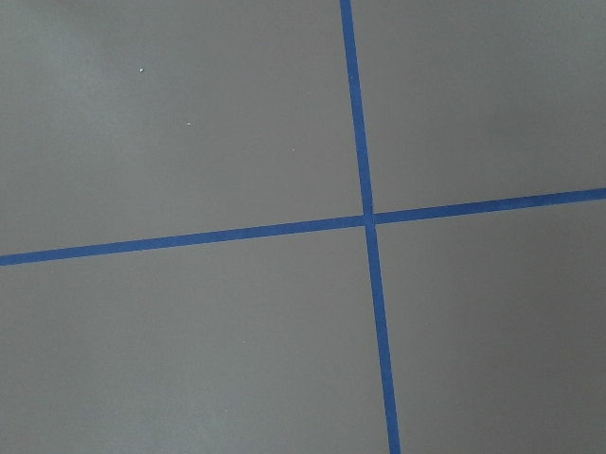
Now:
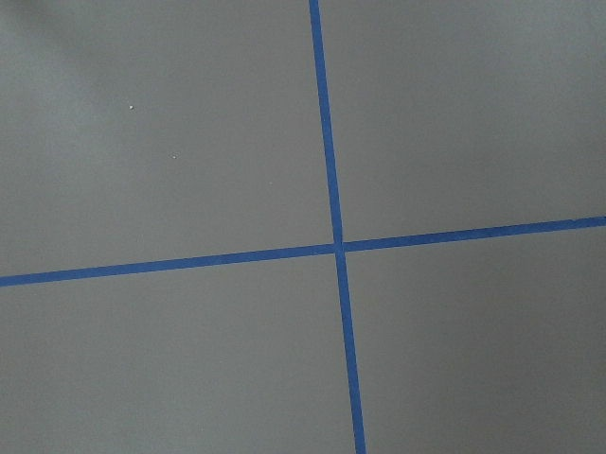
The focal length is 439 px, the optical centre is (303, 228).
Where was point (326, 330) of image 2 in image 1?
[355, 309]
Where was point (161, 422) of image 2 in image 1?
[183, 403]
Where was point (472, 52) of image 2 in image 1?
out of view
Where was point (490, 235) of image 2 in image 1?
[539, 204]
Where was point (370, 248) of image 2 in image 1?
[404, 219]
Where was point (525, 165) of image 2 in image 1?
[582, 123]
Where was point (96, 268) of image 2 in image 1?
[111, 244]
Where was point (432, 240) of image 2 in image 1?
[473, 210]
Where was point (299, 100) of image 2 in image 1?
[324, 56]
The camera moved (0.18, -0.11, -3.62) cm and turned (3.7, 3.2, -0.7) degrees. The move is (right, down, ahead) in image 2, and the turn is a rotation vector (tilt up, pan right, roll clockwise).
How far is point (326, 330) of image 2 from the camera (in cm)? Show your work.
In image 1: (355, 309)
Lens distortion: small
Without the rotation = (355, 309) rotated by (-3.7, -3.2, 0.7) degrees = (330, 339)
Parallax in y = 339 - 330 = 9 px, too small to triangulate
Estimated depth ~ 44.1 cm
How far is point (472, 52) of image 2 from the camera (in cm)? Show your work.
In image 1: out of view, so can't triangulate
Estimated depth ~ 45.1 cm
